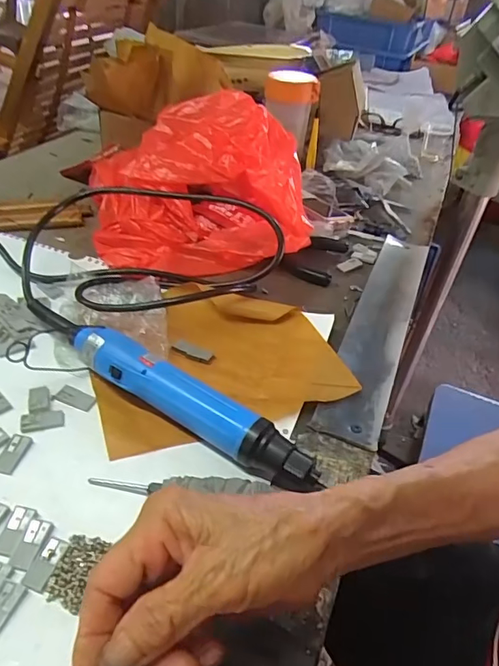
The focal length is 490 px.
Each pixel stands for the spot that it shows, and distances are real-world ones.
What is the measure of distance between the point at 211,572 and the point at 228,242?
0.402m

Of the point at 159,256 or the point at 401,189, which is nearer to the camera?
the point at 159,256

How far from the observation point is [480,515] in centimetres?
26.7

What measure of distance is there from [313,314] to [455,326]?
1413 mm

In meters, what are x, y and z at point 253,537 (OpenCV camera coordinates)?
(0.002, 0.083, 0.198)

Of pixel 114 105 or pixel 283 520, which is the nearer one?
pixel 283 520

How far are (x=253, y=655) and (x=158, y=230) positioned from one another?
0.404m

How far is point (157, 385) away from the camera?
1.155 ft

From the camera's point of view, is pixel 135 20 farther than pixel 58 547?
Yes

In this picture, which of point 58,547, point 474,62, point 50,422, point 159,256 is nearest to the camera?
point 58,547

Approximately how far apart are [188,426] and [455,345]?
4.623 ft

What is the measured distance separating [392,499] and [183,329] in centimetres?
25.8

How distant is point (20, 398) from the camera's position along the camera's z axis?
1.203ft

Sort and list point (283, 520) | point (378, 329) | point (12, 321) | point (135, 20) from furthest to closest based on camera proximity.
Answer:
point (135, 20), point (378, 329), point (12, 321), point (283, 520)

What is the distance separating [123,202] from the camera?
0.589m

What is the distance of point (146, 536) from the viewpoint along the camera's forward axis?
205mm

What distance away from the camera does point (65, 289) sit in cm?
47.6

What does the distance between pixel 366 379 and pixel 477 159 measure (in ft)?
1.625

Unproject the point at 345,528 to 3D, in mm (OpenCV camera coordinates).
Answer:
(42, 87, 216)

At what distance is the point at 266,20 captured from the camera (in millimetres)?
2054

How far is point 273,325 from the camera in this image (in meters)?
0.452

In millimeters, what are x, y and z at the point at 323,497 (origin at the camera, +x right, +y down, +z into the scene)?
(34, 74, 221)

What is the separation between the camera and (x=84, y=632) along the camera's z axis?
19.7cm
